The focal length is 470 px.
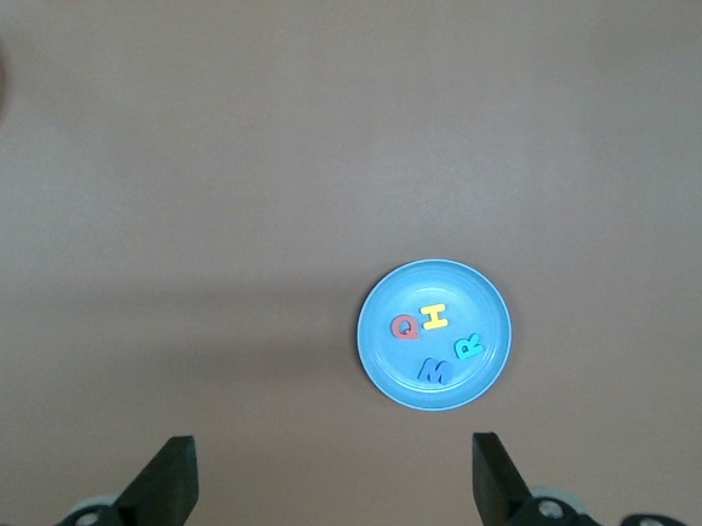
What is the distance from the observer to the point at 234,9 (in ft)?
1.958

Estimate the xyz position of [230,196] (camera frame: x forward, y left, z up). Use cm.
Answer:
(61.2, 15.5, 8.5)

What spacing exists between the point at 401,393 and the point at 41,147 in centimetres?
56.4

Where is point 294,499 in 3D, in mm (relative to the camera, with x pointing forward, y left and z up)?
(638, 78, -325)

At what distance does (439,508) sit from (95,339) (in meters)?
0.518

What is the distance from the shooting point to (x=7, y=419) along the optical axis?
0.640m

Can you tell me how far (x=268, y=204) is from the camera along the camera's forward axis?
612mm

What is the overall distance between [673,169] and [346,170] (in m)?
0.426

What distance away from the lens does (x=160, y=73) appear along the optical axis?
60.4cm

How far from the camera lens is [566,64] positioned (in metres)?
0.589

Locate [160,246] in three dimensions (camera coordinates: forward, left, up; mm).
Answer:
(619, 248, 21)

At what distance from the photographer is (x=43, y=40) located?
60.5 centimetres

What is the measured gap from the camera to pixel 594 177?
0.597 m

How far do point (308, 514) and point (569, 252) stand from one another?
49.9 centimetres

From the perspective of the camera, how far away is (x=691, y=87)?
1.922 ft

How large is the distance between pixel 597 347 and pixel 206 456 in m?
0.546

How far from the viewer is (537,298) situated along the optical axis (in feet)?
2.001

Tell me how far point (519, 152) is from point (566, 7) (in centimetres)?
19.0
